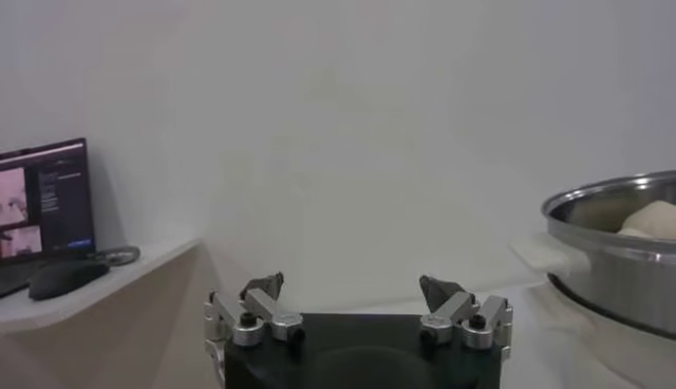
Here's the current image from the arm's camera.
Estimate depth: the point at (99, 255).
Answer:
636 millimeters.
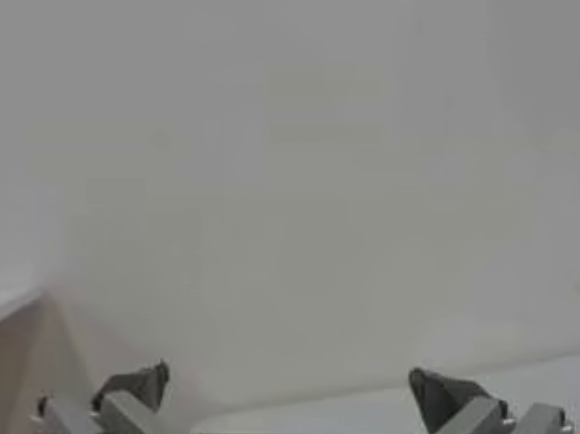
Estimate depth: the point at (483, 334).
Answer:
723 millimeters.
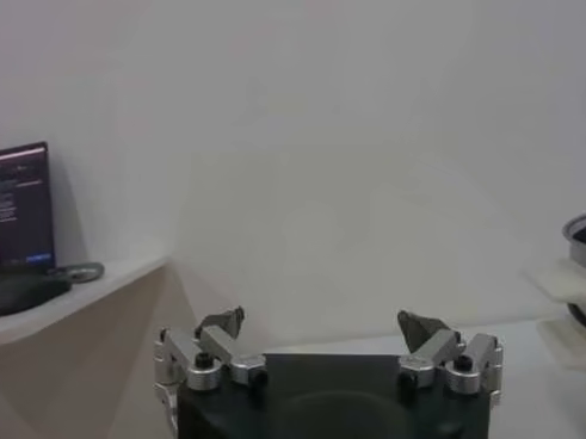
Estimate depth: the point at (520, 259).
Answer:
654 millimeters.
